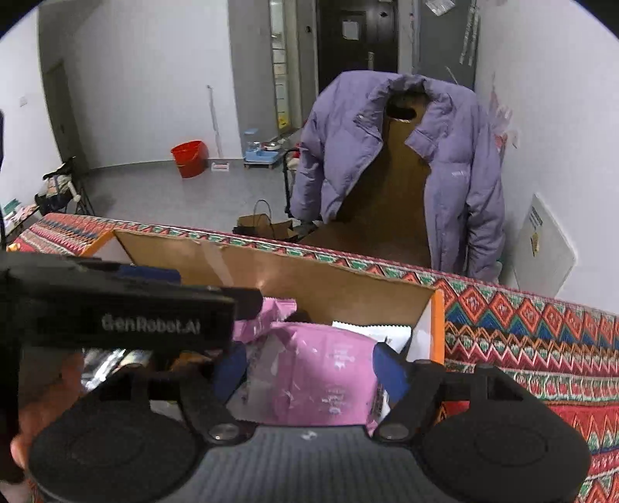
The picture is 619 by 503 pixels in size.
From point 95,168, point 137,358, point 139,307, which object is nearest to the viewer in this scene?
point 139,307

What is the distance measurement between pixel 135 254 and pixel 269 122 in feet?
9.823

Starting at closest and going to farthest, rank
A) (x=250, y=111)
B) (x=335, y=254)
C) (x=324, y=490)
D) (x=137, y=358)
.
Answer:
1. (x=324, y=490)
2. (x=137, y=358)
3. (x=335, y=254)
4. (x=250, y=111)

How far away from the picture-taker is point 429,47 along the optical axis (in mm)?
1630

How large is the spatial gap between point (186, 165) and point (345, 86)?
211.4cm

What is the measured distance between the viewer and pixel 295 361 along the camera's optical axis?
0.172 m

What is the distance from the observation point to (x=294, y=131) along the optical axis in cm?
342.5

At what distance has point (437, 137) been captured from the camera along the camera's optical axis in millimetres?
652

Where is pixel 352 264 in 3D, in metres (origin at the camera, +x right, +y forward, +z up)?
(0.043, 0.301, 0.016)

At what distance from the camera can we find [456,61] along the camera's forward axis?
163.0 centimetres

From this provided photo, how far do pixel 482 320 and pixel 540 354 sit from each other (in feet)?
0.239

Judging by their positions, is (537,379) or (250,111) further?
(250,111)

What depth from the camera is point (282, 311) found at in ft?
0.730

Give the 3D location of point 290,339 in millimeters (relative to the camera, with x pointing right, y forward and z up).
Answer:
(-13, 180, -38)

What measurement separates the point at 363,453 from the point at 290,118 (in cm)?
394.6

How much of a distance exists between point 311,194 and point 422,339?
0.916 m

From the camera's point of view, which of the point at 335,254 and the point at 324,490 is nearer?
the point at 324,490

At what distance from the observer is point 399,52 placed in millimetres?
2919

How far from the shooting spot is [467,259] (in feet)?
2.890

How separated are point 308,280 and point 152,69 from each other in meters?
3.090

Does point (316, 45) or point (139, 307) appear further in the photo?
point (316, 45)

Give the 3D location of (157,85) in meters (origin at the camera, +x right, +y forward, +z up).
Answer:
(-1.514, 2.054, 1.909)

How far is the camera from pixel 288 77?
2991mm
